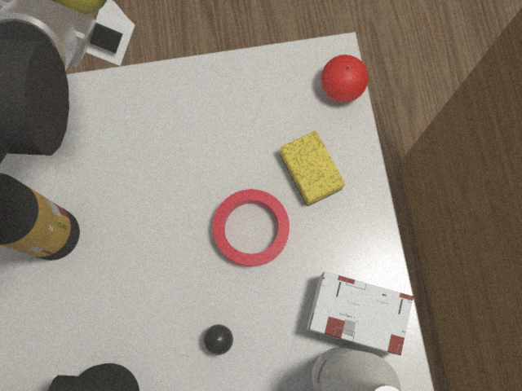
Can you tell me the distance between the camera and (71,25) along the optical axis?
41.9cm

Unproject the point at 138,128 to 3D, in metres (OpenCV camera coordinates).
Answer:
(-0.183, -0.100, 0.840)

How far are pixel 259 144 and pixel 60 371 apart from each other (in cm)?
41.9

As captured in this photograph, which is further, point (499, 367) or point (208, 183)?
point (499, 367)

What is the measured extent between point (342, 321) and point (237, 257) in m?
0.165

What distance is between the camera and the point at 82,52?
17.32 inches

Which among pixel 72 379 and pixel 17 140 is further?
pixel 72 379

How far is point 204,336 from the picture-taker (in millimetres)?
741

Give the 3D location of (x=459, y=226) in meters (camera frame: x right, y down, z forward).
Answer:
(0.465, 0.074, 1.319)

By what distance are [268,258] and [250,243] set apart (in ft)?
0.141

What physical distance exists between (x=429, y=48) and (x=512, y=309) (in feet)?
3.320

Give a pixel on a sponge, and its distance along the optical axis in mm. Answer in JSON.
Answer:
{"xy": [311, 168], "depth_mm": 790}

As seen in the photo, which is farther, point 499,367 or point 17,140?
point 499,367

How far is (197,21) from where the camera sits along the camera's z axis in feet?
6.112

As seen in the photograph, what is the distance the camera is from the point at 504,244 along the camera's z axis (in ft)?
3.607

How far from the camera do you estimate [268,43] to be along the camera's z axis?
1.842 metres

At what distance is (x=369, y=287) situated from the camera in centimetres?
72.1

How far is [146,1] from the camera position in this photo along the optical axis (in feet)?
6.176
